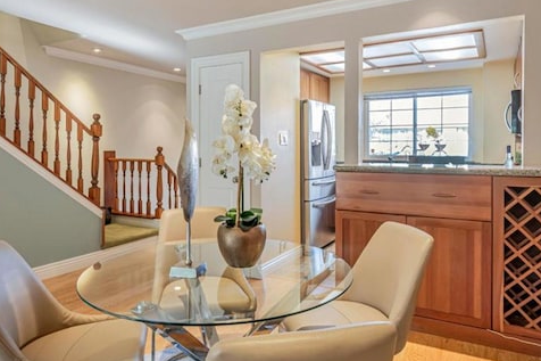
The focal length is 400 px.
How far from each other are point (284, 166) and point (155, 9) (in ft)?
6.35

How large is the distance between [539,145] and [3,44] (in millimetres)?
5309

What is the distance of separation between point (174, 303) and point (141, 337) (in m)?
0.24

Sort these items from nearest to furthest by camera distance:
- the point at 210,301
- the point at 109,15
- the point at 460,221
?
the point at 210,301 < the point at 460,221 < the point at 109,15

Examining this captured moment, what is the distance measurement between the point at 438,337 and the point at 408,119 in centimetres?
447

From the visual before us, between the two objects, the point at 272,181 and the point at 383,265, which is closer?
the point at 383,265

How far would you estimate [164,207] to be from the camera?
5710mm

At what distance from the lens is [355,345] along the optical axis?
2.74 feet

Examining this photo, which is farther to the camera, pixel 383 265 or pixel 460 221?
pixel 460 221

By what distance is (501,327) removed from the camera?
250cm

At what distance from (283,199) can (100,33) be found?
8.46 feet

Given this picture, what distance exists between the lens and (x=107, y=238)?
4.66 meters

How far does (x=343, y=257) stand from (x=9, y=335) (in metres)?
2.12

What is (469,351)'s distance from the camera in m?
2.50

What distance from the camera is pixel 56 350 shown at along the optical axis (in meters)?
1.58

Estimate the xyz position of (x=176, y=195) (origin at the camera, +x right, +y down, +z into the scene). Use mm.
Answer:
(-1239, 190, 5344)

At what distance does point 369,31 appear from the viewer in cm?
313

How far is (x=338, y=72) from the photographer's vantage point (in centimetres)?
591

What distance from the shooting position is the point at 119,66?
575 centimetres

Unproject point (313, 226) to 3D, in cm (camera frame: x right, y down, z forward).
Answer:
(49, 51, 462)

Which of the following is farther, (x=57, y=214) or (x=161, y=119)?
(x=161, y=119)

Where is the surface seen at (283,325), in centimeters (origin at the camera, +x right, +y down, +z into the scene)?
(6, 67, 191)

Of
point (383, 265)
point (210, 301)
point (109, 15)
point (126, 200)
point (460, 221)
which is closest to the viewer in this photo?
point (210, 301)
